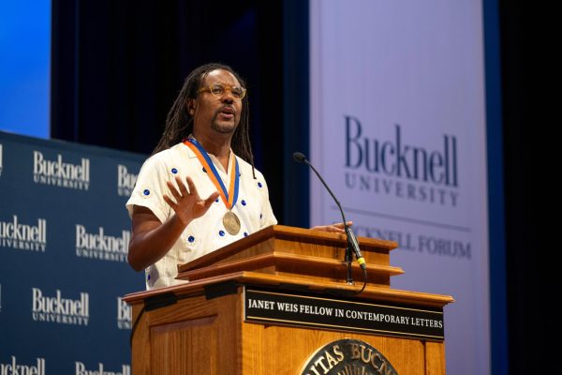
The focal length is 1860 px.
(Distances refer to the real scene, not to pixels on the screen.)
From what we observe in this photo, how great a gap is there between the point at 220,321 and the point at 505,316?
6.15 meters

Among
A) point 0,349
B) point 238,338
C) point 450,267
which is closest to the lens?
point 238,338

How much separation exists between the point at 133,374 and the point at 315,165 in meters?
4.28

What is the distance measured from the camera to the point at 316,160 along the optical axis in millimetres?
8466

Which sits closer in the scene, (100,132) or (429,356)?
(429,356)

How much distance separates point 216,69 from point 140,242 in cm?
81

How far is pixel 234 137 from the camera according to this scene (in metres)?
5.48

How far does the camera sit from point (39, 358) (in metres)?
6.48

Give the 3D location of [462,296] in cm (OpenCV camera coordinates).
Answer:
(91, 55, 935)

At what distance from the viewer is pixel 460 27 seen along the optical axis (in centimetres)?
1002

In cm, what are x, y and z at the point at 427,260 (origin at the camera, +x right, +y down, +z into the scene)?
(72, 35, 909)

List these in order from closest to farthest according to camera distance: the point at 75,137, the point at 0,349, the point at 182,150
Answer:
1. the point at 182,150
2. the point at 0,349
3. the point at 75,137

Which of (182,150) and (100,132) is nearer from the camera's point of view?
(182,150)

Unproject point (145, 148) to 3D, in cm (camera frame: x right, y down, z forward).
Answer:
(-59, -17, 812)

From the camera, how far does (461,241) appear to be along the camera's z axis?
9431 millimetres

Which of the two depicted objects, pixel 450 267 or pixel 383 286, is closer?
pixel 383 286

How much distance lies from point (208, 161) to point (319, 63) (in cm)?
396

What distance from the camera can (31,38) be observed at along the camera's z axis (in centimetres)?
773

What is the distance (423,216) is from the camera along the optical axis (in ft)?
30.1

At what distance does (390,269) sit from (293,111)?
4.32m

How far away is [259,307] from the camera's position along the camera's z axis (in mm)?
3734

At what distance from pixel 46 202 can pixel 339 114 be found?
7.77 ft

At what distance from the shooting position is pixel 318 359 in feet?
12.6
